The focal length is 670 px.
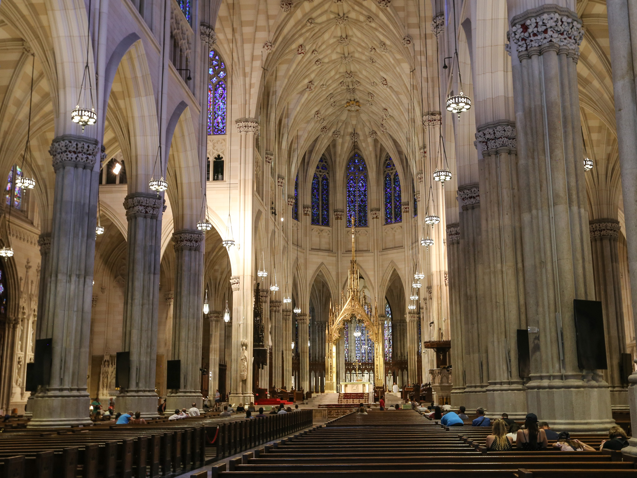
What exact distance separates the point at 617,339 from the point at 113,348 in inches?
1099

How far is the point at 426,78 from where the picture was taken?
120ft

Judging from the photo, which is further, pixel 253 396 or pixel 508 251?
pixel 253 396

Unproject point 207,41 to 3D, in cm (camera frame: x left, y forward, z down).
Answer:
(473, 2865, -843)

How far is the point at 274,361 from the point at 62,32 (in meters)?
32.1

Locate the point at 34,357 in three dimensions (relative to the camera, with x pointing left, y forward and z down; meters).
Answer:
(6.61, 15.66, 2.75)

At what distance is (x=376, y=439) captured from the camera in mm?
8868

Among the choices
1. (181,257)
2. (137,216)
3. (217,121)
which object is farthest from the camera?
(217,121)

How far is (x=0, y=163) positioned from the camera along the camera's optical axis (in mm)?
25344

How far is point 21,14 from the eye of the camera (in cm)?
1843

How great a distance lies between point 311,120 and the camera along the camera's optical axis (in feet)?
170

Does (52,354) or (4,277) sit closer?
(52,354)

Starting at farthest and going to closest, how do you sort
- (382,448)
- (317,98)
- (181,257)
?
(317,98) > (181,257) > (382,448)

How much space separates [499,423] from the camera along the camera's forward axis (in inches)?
316

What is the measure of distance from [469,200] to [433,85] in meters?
14.8

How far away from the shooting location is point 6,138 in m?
25.3

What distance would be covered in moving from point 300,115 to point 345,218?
11709 mm

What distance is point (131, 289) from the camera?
21352mm

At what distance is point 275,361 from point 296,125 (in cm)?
1724

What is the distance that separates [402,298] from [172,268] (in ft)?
80.0

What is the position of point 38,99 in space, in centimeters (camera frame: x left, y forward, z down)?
(1040, 2492, -518)

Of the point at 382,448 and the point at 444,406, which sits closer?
the point at 382,448

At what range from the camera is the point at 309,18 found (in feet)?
133
